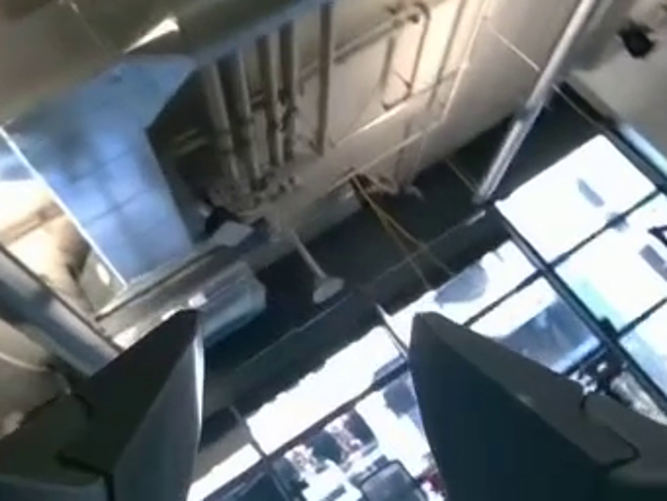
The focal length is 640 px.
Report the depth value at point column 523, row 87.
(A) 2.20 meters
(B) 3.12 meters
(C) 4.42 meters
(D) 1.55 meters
(C) 4.42 meters

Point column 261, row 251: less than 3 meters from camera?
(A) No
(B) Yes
(A) No

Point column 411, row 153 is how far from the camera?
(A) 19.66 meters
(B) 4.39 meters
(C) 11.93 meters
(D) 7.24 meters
(B) 4.39 meters

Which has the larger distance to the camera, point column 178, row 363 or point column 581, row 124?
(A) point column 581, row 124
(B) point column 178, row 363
(A) point column 581, row 124

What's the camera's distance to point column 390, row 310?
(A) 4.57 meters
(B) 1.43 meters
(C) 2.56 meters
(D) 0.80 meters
(A) 4.57 meters

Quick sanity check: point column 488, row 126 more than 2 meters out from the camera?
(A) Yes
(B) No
(A) Yes

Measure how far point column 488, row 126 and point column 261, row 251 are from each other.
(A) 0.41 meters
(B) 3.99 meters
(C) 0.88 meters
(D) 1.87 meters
(D) 1.87 meters

